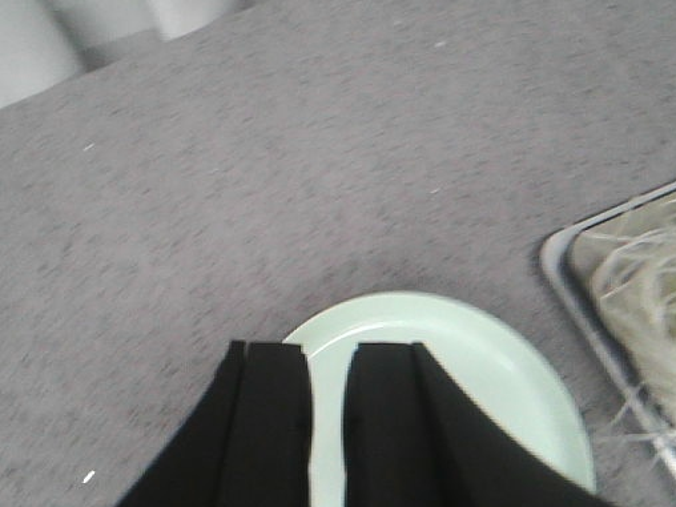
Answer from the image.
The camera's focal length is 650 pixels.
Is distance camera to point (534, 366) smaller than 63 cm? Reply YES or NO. YES
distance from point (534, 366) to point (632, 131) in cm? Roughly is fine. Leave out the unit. 18
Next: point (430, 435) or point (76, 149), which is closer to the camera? point (430, 435)
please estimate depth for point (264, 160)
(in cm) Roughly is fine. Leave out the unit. 44
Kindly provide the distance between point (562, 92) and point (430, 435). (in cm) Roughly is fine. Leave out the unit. 41
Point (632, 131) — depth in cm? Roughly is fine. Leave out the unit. 43
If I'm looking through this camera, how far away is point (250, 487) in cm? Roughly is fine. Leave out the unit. 8
